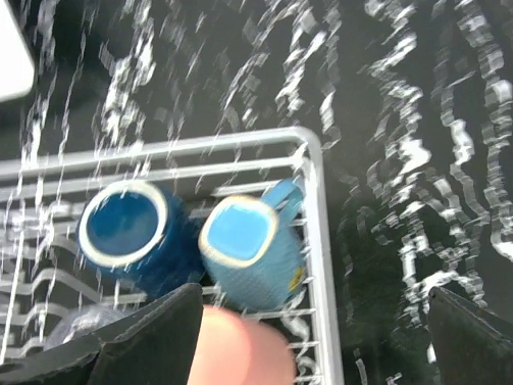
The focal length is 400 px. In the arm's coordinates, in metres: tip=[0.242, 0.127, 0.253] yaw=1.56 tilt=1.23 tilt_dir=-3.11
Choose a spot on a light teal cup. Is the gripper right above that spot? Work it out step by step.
Light teal cup: at (249, 244)
Where the gripper would land: (348, 356)
Gap right in the image ≈ -0.059 m
Gap up in the image ≈ 0.065 m
Image right, in the arm's axes = (cos(yaw), sin(yaw)) = (cos(1.56), sin(1.56)) = (0.011, 1.000)
Image up, in the arm's axes = (-sin(yaw), cos(yaw)) = (-1.000, 0.011)
Move = gap right × image right + gap up × image up = -0.059 × (0.011, 1.000) + 0.065 × (-1.000, 0.011) = (-0.066, -0.058) m
Target = tip + move = (0.242, 0.127) + (-0.066, -0.058) = (0.176, 0.069) m
Length of the move = √((-0.066)² + (-0.058)²) = 0.088 m
Lined up (within 0.02 m)? 0.088 ≥ 0.02, so no
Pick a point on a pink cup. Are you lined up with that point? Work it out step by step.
Pink cup: at (243, 372)
Where the gripper would land: (348, 356)
Gap right in the image ≈ -0.053 m
Gap up in the image ≈ -0.022 m
Image right, in the arm's axes = (cos(yaw), sin(yaw)) = (cos(1.56), sin(1.56)) = (0.011, 1.000)
Image up, in the arm's axes = (-sin(yaw), cos(yaw)) = (-1.000, 0.011)
Move = gap right × image right + gap up × image up = -0.053 × (0.011, 1.000) + (-0.022) × (-1.000, 0.011) = (0.021, -0.053) m
Target = tip + move = (0.242, 0.127) + (0.021, -0.053) = (0.263, 0.074) m
Length of the move = √(0.021² + (-0.053)²) = 0.057 m
Lined up (within 0.02 m)? 0.057 ≥ 0.02, so no
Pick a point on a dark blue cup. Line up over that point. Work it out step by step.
Dark blue cup: at (136, 234)
Where the gripper would land: (348, 356)
Gap right in the image ≈ -0.156 m
Gap up in the image ≈ 0.085 m
Image right, in the arm's axes = (cos(yaw), sin(yaw)) = (cos(1.56), sin(1.56)) = (0.011, 1.000)
Image up, in the arm's axes = (-sin(yaw), cos(yaw)) = (-1.000, 0.011)
Move = gap right × image right + gap up × image up = -0.156 × (0.011, 1.000) + 0.085 × (-1.000, 0.011) = (-0.087, -0.155) m
Target = tip + move = (0.242, 0.127) + (-0.087, -0.155) = (0.155, -0.028) m
Length of the move = √((-0.087)² + (-0.155)²) = 0.178 m
Lined up before moving (within 0.02 m)? 0.178 ≥ 0.02, so no
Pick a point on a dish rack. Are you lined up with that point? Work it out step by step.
Dish rack: at (39, 280)
Where the gripper would land: (348, 356)
Gap right in the image ≈ -0.323 m
Gap up in the image ≈ 0.083 m
Image right, in the arm's axes = (cos(yaw), sin(yaw)) = (cos(1.56), sin(1.56)) = (0.011, 1.000)
Image up, in the arm's axes = (-sin(yaw), cos(yaw)) = (-1.000, 0.011)
Move = gap right × image right + gap up × image up = -0.323 × (0.011, 1.000) + 0.083 × (-1.000, 0.011) = (-0.087, -0.322) m
Target = tip + move = (0.242, 0.127) + (-0.087, -0.322) = (0.155, -0.195) m
Length of the move = √((-0.087)² + (-0.322)²) = 0.334 m
Lined up (within 0.02 m)? 0.334 ≥ 0.02, so no
